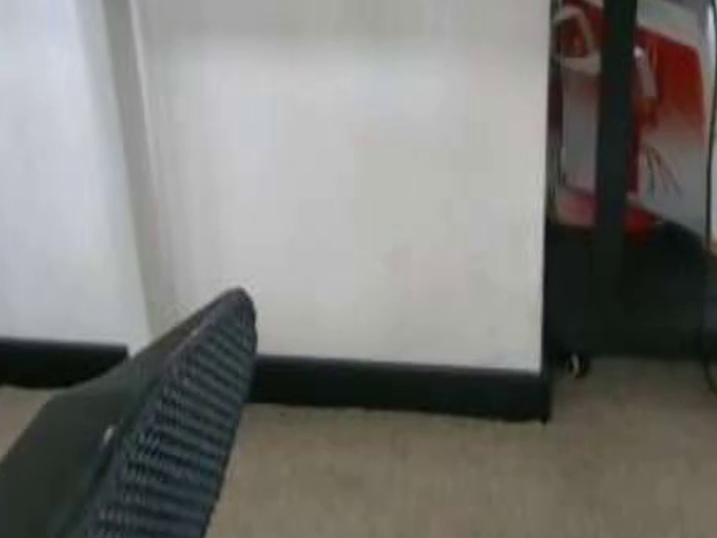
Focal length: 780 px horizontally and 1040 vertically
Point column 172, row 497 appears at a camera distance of 10 cm.
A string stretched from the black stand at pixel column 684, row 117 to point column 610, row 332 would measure 24 cm.
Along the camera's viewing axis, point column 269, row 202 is 93 cm out.
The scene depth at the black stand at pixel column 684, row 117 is 97 cm.
